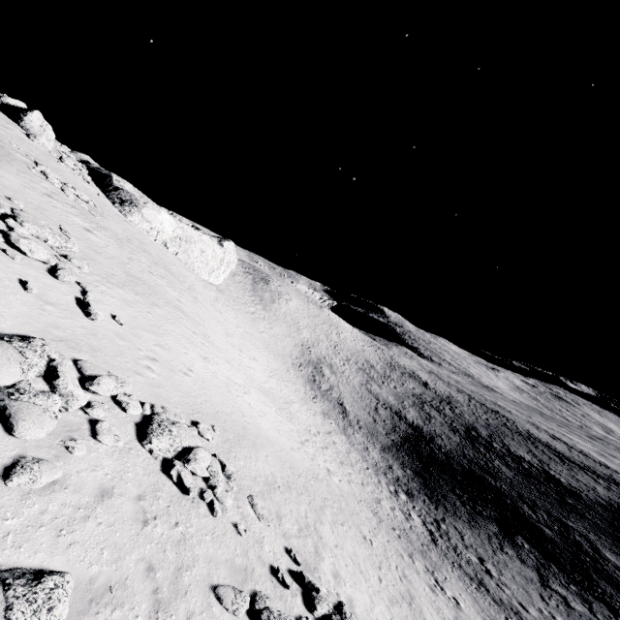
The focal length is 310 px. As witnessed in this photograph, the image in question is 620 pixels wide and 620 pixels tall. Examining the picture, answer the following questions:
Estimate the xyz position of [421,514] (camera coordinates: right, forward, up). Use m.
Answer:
(11.27, 31.23, -20.64)

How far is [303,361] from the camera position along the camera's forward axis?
5628cm

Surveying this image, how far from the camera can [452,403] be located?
75.0 meters

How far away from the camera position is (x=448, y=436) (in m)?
55.2

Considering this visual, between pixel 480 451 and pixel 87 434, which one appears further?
pixel 480 451

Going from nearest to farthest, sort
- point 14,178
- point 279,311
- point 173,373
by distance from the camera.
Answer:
point 173,373 < point 14,178 < point 279,311

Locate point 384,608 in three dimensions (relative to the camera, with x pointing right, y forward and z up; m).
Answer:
(3.08, 12.89, -12.43)

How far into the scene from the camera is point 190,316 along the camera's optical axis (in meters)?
26.6

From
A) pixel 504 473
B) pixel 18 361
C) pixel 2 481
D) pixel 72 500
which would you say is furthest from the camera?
pixel 504 473

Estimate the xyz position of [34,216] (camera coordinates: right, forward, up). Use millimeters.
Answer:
(-14183, 15953, 4811)

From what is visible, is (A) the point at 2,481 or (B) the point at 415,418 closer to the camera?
(A) the point at 2,481

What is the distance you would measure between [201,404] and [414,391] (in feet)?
211

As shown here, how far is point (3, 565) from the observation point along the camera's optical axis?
15.9 feet

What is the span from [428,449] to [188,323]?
42348 millimetres

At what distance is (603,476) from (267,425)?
3020 inches

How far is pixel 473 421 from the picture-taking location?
67125 millimetres

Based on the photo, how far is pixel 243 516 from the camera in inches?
437

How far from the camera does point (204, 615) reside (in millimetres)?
6652

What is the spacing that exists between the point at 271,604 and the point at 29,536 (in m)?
6.13

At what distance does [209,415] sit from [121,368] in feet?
17.0

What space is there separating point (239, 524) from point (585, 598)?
115 ft

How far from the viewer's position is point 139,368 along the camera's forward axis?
13.6m
